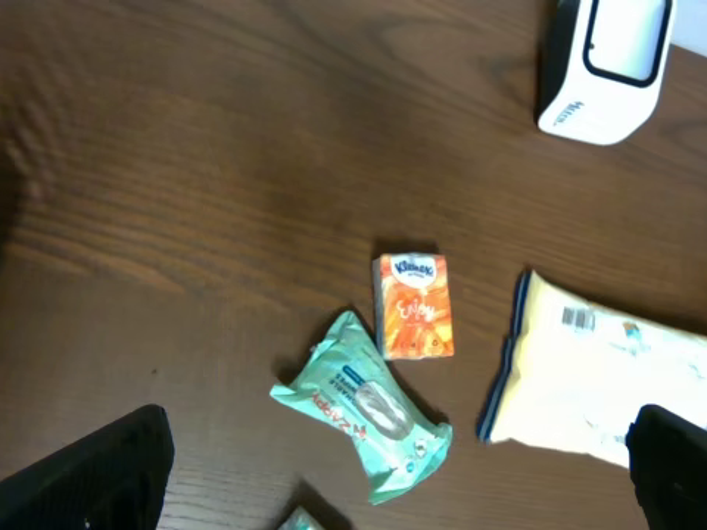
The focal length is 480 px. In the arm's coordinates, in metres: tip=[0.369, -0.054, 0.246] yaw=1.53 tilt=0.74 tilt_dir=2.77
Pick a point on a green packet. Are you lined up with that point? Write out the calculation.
Green packet: pixel (343, 390)
Spot straight below the gripper: (291, 395)
Offset right in the image ≈ 0.033 m
Offset up in the image ≈ 0.003 m
Image right, in the arm's axes = (cos(yaw), sin(yaw)) = (cos(1.53), sin(1.53)) = (0.041, 0.999)
Image up, in the arm's axes = (-sin(yaw), cos(yaw)) = (-0.999, 0.041)
Move = offset right × image right + offset up × image up = 0.033 × (0.041, 0.999) + 0.003 × (-0.999, 0.041) = (-0.002, 0.033) m
Goal = tip + move = (0.369, -0.054) + (-0.002, 0.033) = (0.367, -0.021) m
Length of the move = √((-0.002)² + 0.033²) = 0.033 m
Lined up (within 0.02 m)? 0.033 ≥ 0.02, so no
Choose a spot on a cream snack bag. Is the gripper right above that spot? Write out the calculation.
Cream snack bag: pixel (595, 362)
Spot straight below the gripper: (291, 395)
Offset right in the image ≈ 0.238 m
Offset up in the image ≈ 0.025 m
Image right, in the arm's axes = (cos(yaw), sin(yaw)) = (cos(1.53), sin(1.53)) = (0.041, 0.999)
Image up, in the arm's axes = (-sin(yaw), cos(yaw)) = (-0.999, 0.041)
Move = offset right × image right + offset up × image up = 0.238 × (0.041, 0.999) + 0.025 × (-0.999, 0.041) = (-0.015, 0.239) m
Goal = tip + move = (0.369, -0.054) + (-0.015, 0.239) = (0.354, 0.185) m
Length of the move = √((-0.015)² + 0.239²) = 0.239 m
Lined up (within 0.02 m)? 0.239 ≥ 0.02, so no
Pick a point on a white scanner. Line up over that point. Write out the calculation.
White scanner: pixel (603, 53)
Spot straight below the gripper: (291, 395)
Offset right in the image ≈ 0.225 m
Offset up in the image ≈ 0.267 m
Image right, in the arm's axes = (cos(yaw), sin(yaw)) = (cos(1.53), sin(1.53)) = (0.041, 0.999)
Image up, in the arm's axes = (-sin(yaw), cos(yaw)) = (-0.999, 0.041)
Move = offset right × image right + offset up × image up = 0.225 × (0.041, 0.999) + 0.267 × (-0.999, 0.041) = (-0.258, 0.236) m
Goal = tip + move = (0.369, -0.054) + (-0.258, 0.236) = (0.111, 0.182) m
Length of the move = √((-0.258)² + 0.236²) = 0.350 m
Already lined up (within 0.02 m)? 0.350 ≥ 0.02, so no
